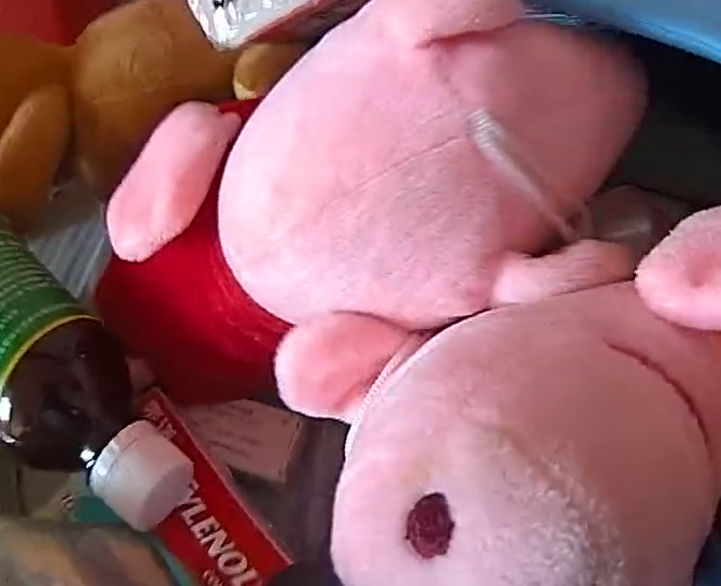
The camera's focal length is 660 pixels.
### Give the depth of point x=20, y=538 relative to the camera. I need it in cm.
approximately 14.5 centimetres

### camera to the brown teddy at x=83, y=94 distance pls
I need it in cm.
approximately 23.9 centimetres

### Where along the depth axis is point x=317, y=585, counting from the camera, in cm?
approximately 9.1 centimetres

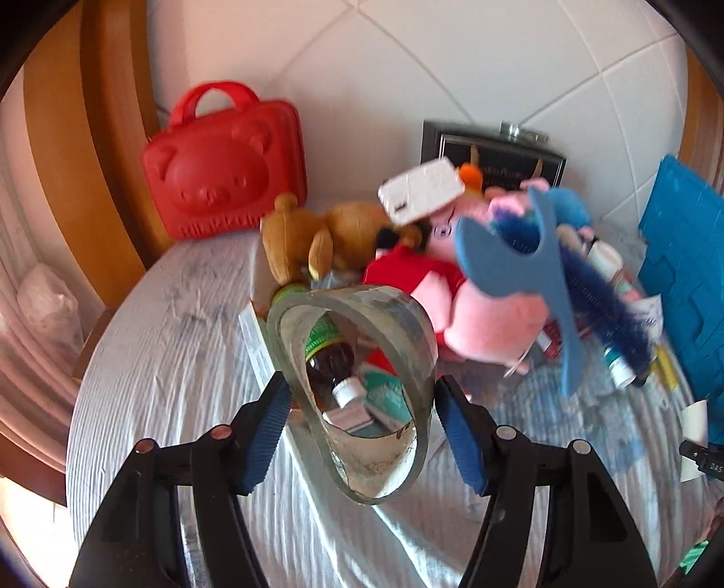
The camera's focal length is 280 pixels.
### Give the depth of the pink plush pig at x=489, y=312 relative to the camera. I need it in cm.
approximately 20.4 centimetres

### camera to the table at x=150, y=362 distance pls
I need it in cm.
approximately 29.2 centimetres

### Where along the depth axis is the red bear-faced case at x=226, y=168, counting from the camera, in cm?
approximately 36.4 centimetres

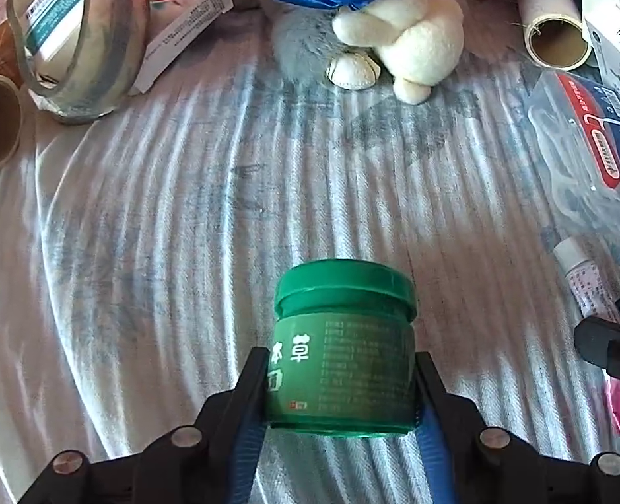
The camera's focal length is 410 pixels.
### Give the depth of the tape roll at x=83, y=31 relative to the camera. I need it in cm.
approximately 12.2 centimetres

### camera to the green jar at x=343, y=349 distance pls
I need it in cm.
approximately 9.3 centimetres

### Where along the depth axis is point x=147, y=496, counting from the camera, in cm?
approximately 5.8 centimetres

